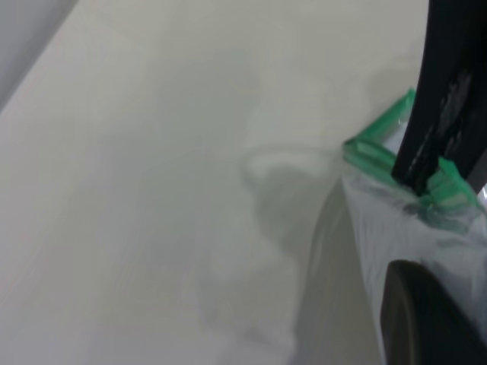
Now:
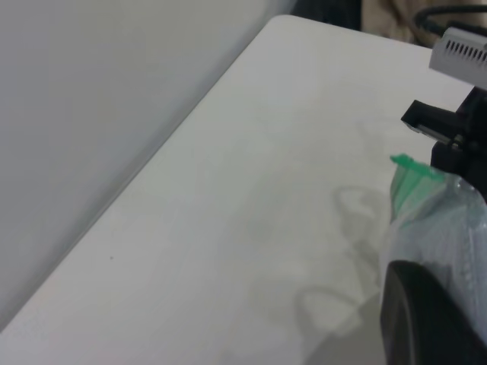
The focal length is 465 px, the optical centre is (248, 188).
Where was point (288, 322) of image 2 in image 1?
[216, 251]
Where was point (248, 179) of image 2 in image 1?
[156, 87]
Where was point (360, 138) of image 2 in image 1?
[288, 17]
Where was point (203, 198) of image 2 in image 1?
[102, 118]
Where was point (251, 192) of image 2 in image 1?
[161, 103]
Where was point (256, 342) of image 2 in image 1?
[179, 281]
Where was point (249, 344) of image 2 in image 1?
[170, 285]
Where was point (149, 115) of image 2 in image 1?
[23, 23]
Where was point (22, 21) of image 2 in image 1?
out of view
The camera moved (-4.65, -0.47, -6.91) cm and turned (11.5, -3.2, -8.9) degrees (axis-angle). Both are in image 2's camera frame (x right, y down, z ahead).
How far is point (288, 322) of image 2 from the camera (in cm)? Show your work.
Same point in image 1: (216, 251)
Lens distortion: small
Without the rotation = (216, 251) rotated by (-11.5, 3.2, 8.9) degrees = (224, 345)
Parallax in x = 224 - 288 = -64 px
Pixels from centre = 224 - 248 = -24 px
Depth = (focal length * move right - pixels from centre * move ahead) / parallax = (465 * (-4.65) - (-24) * (-6.91)) / (-64) = (-2162.25 - 165.84) / (-64) = -2328.09 / (-64) = 36.4 cm
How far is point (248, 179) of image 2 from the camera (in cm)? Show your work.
Same point in image 1: (156, 87)
Lens distortion: small
Without the rotation = (156, 87) rotated by (-11.5, 3.2, 8.9) degrees = (194, 171)
Parallax in x = 194 - 248 = -54 px
Pixels from centre = 194 - 248 = -54 px
Depth = (focal length * move right - pixels from centre * move ahead) / parallax = (465 * (-4.65) - (-54) * (-6.91)) / (-54) = (-2162.25 - 373.14) / (-54) = -2535.39 / (-54) = 47.0 cm
